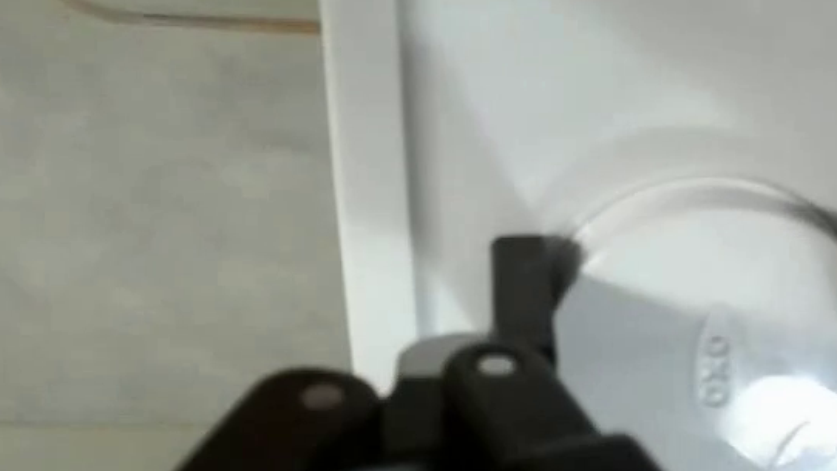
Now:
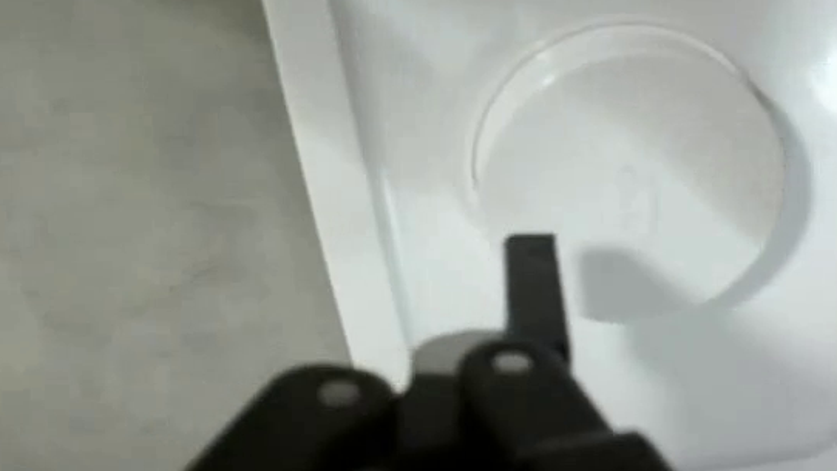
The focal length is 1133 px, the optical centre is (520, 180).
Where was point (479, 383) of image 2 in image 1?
on the gripper
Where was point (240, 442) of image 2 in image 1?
on the gripper
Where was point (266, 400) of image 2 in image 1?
on the gripper
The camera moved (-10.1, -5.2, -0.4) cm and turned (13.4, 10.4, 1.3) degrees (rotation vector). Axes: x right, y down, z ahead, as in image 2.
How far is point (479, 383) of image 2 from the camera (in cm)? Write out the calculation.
Same point in image 1: it moves with the camera, so can't triangulate
Depth ≈ 12.0 cm
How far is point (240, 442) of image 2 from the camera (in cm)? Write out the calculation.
Same point in image 1: it moves with the camera, so can't triangulate
Depth ≈ 10.8 cm
